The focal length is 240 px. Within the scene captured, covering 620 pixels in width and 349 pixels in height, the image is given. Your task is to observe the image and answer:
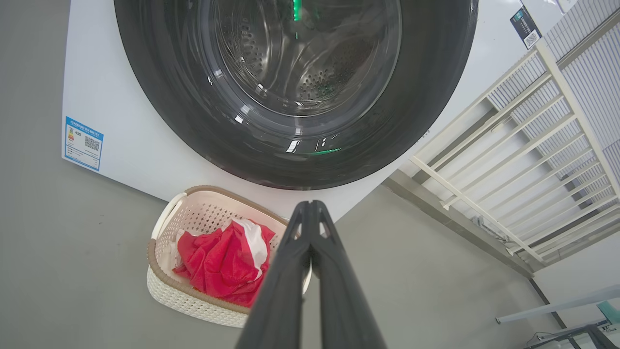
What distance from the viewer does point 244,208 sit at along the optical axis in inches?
20.95

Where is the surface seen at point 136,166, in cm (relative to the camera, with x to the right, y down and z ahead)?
(-37.6, -4.2, 49.8)

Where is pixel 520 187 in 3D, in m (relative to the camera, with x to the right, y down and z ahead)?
(1.507, 0.007, 1.631)

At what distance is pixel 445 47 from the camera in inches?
12.62

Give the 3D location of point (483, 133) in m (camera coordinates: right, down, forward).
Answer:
(1.069, -0.329, 1.421)

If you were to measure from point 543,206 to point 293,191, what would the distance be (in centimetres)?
220.2

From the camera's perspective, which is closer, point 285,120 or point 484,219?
point 285,120

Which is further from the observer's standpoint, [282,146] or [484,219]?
[484,219]

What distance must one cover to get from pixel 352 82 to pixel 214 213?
396 millimetres

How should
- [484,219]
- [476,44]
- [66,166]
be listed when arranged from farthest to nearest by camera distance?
[484,219]
[66,166]
[476,44]

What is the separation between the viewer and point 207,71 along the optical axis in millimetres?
376

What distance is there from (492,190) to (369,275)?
133.0cm

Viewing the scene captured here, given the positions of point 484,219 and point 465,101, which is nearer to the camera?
point 465,101

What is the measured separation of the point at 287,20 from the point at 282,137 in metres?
0.19

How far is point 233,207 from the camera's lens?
20.84 inches

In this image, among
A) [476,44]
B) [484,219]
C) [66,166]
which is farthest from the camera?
[484,219]

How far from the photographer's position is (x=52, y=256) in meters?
0.37

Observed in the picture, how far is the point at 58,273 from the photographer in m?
0.36

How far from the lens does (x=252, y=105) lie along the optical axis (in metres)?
0.43

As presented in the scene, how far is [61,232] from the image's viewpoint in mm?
394

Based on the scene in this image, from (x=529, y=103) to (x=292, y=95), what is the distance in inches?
62.76

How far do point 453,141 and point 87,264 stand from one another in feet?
5.70

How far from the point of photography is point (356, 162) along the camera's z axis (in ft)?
1.47
